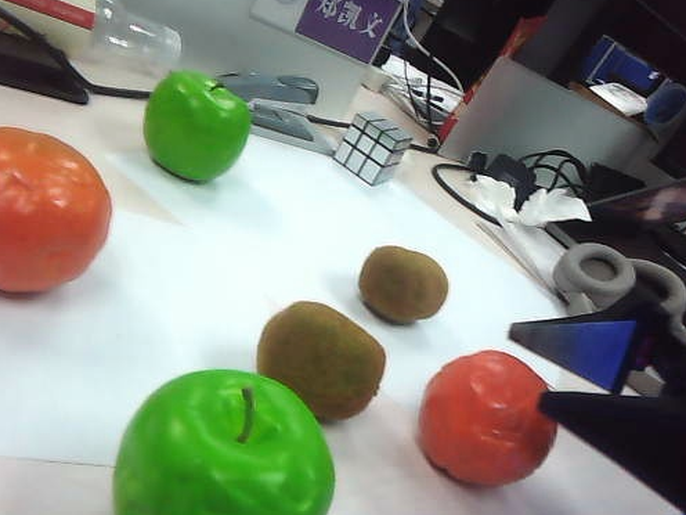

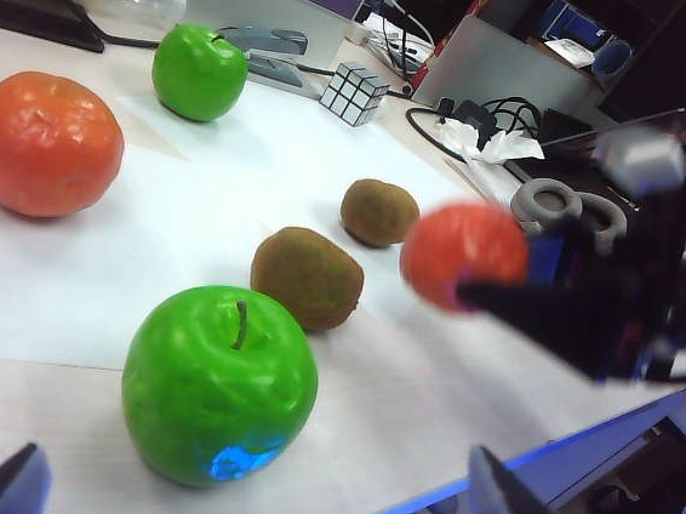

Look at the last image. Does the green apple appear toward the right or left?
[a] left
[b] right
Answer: a
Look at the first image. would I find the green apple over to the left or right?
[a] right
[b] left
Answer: b
